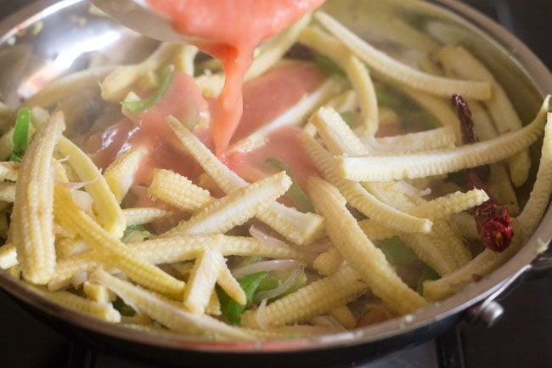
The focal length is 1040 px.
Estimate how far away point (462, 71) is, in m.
0.58
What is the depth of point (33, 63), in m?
0.58
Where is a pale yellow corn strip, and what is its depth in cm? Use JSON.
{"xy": [176, 252], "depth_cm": 45.2}
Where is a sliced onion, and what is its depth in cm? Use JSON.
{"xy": [266, 267], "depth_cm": 47.0}
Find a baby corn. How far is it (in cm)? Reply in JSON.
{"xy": [37, 206], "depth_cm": 44.4}
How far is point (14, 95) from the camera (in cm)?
57.5
